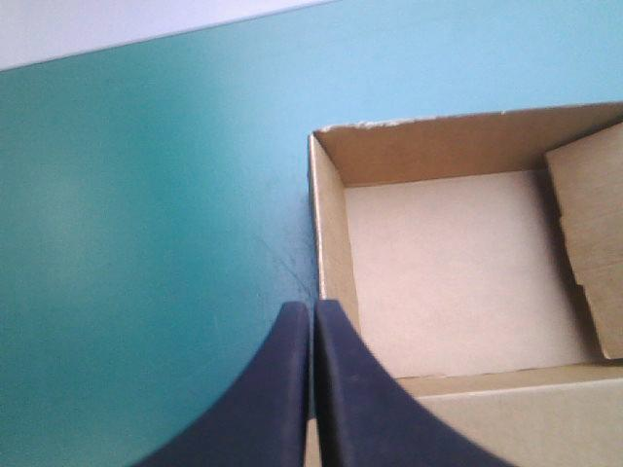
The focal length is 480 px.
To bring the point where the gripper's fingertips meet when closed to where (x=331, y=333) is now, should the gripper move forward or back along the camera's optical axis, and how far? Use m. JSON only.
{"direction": "back", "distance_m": 0.022}

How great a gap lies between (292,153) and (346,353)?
1.315 feet

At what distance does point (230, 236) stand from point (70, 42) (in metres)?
0.29

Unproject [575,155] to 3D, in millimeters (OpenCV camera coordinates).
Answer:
(208, -42, 377)

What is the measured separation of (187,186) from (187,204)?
0.02 metres

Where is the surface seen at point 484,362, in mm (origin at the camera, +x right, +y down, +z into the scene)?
(139, 121, 383)

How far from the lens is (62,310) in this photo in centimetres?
43.3

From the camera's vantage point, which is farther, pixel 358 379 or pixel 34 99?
pixel 34 99

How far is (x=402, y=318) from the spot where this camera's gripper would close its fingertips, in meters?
0.29

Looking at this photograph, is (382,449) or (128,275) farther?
(128,275)

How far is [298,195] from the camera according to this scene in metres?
0.47

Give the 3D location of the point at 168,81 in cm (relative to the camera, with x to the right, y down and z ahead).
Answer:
(-14.8, -13.7, 51.5)

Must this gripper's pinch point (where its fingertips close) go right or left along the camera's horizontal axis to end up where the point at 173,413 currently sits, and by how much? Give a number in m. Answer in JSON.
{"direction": "left", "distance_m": 0.112}

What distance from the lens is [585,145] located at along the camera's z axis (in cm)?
37.1

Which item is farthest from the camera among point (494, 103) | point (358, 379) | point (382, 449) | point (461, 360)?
point (494, 103)

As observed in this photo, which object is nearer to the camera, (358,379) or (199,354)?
(358,379)

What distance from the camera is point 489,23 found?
0.53 meters

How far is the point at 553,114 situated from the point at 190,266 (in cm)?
32.2

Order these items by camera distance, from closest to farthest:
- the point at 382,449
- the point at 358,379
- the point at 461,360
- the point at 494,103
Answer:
1. the point at 382,449
2. the point at 358,379
3. the point at 461,360
4. the point at 494,103

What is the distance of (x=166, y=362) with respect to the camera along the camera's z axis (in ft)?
1.36

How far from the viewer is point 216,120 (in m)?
0.50

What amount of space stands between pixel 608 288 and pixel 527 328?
68mm

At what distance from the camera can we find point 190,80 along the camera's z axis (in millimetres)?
514

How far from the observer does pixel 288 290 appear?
43.4 centimetres

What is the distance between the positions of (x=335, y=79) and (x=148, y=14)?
0.743ft

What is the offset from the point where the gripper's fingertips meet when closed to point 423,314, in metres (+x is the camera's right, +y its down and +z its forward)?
(0.094, 0.055, 0.277)

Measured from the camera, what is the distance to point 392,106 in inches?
19.50
